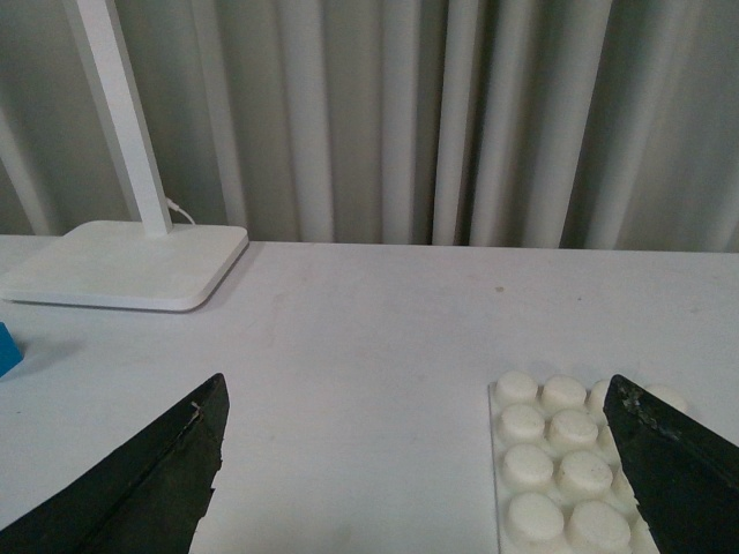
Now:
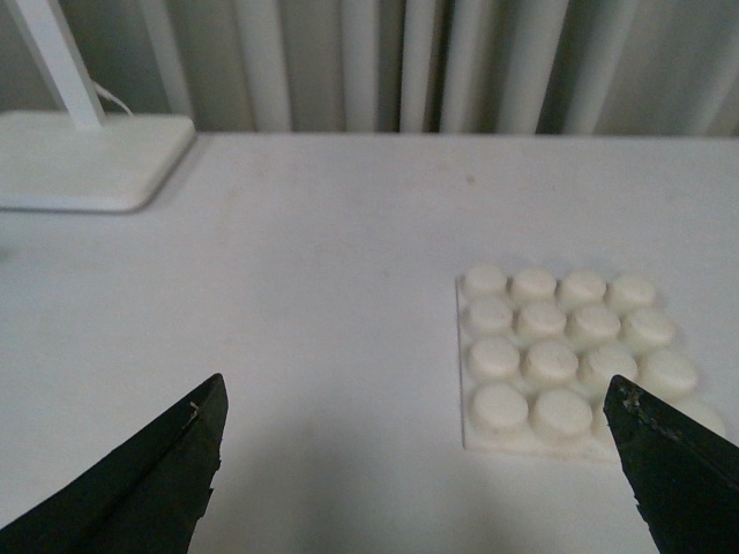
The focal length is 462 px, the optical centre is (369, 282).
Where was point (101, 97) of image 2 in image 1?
[170, 209]
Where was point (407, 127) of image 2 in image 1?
[439, 241]
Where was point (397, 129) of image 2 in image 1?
[430, 243]
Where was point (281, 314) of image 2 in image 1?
[322, 414]
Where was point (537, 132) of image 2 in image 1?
[561, 247]
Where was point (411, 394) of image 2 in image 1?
[447, 499]
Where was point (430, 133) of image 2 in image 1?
[460, 246]
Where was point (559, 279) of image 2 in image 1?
[589, 389]
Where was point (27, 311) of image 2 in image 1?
[91, 401]
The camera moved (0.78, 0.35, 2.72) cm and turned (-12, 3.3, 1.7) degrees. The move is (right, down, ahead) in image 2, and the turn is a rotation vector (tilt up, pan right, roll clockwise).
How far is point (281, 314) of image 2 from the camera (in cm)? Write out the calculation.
Match in image 1: (322, 414)
Lens distortion: small
With the camera's turn undone = (322, 414) rotated by (12, -3.3, -1.7) degrees = (299, 316)
Shift in x = 299 - 281 = 18 px
Pixels from centre = 299 - 369 = -70 px
Depth = (focal length · move right - pixels from centre · move ahead) / shift = (462 · 0.78 - (-70) · 2.72) / 18 = (360.36 - (-190.4)) / 18 = 550.76 / 18 = 30.6 cm
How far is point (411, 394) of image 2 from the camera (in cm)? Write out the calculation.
Match in image 1: (447, 499)
Lens distortion: small
With the camera's turn undone = (447, 499) rotated by (12, -3.3, -1.7) degrees = (420, 387)
Shift in x = 420 - 411 = 9 px, too small to triangulate
Depth ≈ 25.8 cm
